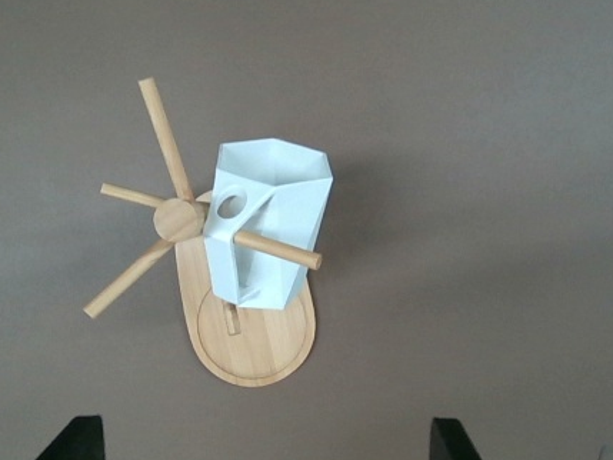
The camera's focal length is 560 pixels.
the surface at (x=35, y=252) ↔ the cup seen at (x=265, y=227) distance ... 365mm.
distance from camera to the rack seen at (x=256, y=340) ... 598mm.
the surface at (x=186, y=145)–the rack seen at (x=256, y=340) distance ... 225mm.
extra camera distance the surface at (x=256, y=403) compared to the cup seen at (x=265, y=227) ... 257mm.
closer to camera (the surface at (x=333, y=307) vs the surface at (x=255, y=219)) ... The surface at (x=255, y=219).
Distance (the surface at (x=282, y=437), the surface at (x=255, y=219)) ... 355mm.
